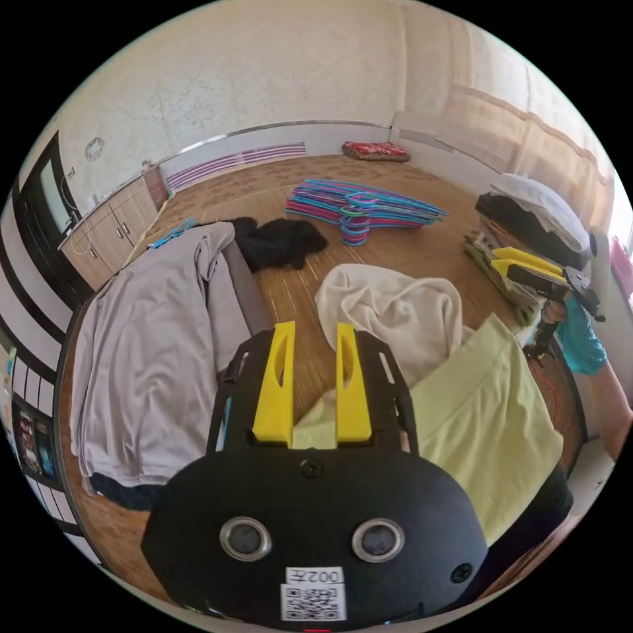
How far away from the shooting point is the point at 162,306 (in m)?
0.335

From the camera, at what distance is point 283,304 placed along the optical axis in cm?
37.7

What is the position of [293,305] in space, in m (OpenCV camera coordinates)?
(-0.047, -0.022, 0.374)

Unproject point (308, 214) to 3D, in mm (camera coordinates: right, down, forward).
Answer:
(-27, -357, 600)

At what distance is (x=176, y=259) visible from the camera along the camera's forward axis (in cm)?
42.2

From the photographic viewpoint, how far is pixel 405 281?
0.362m

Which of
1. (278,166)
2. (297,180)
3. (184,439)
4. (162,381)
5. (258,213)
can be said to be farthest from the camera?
(278,166)

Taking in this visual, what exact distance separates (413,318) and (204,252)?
0.432 meters

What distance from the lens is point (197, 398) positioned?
8.71 inches

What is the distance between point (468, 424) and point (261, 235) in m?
0.587

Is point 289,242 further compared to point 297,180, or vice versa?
point 297,180

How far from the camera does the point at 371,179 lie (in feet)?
3.162

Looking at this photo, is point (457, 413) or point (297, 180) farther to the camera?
point (297, 180)

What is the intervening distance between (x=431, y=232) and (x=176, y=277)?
0.804m

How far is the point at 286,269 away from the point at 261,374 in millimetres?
386

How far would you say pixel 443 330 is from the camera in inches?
11.87

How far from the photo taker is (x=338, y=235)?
524 mm

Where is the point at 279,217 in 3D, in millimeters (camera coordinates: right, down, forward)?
(-135, -361, 623)

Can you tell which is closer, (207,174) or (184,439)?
(184,439)

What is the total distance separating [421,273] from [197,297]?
19.92 inches

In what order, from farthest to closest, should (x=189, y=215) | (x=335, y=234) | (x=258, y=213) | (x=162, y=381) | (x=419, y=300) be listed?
(x=189, y=215)
(x=258, y=213)
(x=335, y=234)
(x=419, y=300)
(x=162, y=381)

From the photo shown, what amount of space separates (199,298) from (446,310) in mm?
477

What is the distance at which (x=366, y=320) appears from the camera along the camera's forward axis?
0.956 feet
